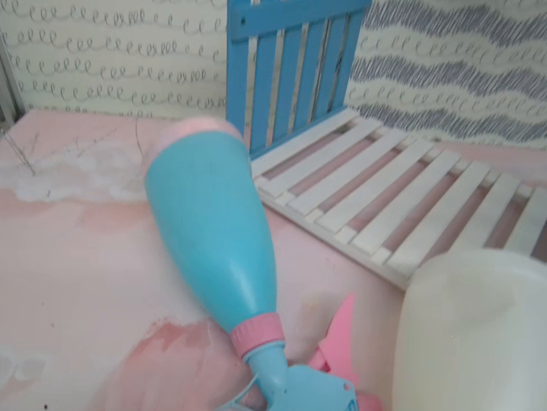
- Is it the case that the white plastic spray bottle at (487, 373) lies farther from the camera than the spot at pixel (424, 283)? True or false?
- false
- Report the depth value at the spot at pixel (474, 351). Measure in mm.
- roughly 170 mm
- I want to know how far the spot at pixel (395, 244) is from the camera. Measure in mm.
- roughly 302 mm
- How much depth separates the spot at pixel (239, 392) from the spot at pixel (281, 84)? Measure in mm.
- roughly 174 mm
